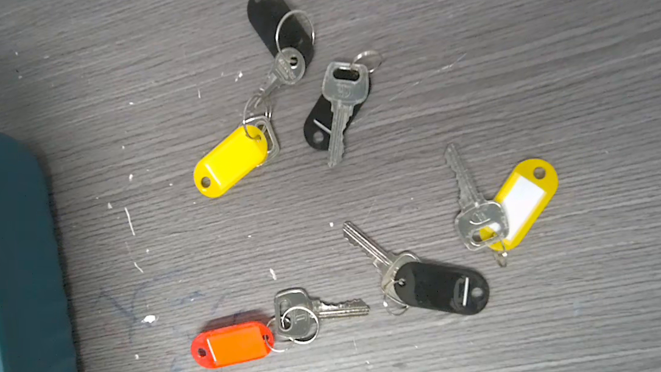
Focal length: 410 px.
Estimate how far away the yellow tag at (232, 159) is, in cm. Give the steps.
True size ≈ 4.9 cm
Edge pixels: (199, 190), (263, 133)
Apparent size = √((263 - 199)² + (190 - 133)²) = 86 px
Depth = focal length · true size / apparent size = 410 · 4.9 / 86 = 23.4 cm
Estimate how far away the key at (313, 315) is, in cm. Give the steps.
True size ≈ 5.1 cm
Edge pixels: (275, 315), (364, 315)
Apparent size = 364 - 275 = 89 px
Depth = focal length · true size / apparent size = 410 · 5.1 / 89 = 23.5 cm
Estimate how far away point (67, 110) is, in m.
0.260
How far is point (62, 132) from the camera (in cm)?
26.1
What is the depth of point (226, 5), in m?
0.241
